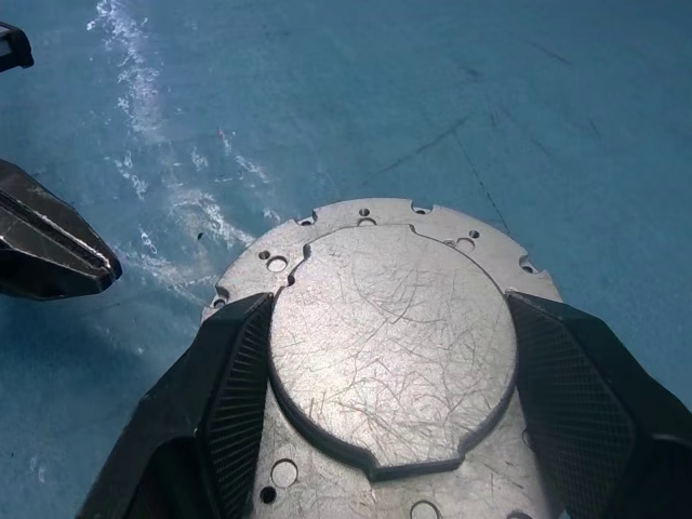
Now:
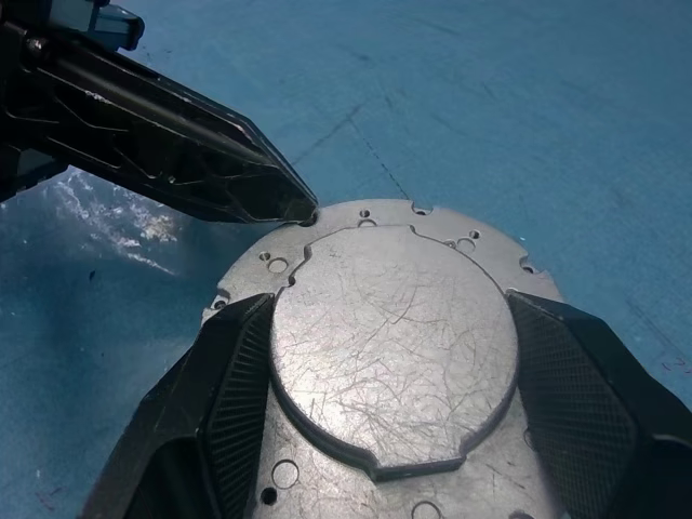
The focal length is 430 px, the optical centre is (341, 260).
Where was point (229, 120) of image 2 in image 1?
moved
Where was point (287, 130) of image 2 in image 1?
[392, 131]
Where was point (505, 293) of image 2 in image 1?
on the gripper
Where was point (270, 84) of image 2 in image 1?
[380, 83]
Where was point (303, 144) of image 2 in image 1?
[406, 147]
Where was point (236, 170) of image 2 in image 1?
moved
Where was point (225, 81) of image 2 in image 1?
[337, 72]
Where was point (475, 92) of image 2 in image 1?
[579, 125]
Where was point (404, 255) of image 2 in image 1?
moved
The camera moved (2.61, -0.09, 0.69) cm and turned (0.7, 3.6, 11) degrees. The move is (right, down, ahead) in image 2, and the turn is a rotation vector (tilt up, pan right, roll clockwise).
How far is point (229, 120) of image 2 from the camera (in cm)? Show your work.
In image 1: it moved, so can't triangulate
Depth ≈ 10.9 cm
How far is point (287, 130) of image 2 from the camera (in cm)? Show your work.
In image 1: (392, 131)
Lens distortion: small
Corrected for the turn = (392, 131) rotated by (-0.7, -3.6, -11) degrees = (340, 132)
Parallax in x = 340 - 287 = 53 px
Pixels from centre = 340 - 341 = -1 px
Depth = (focal length * move right - pixels from centre * move ahead) / parallax = (430 * 2.61 - (-1) * 0.69) / 53 = (1122.3 - (-0.69)) / 53 = 1122.99 / 53 = 21.2 cm
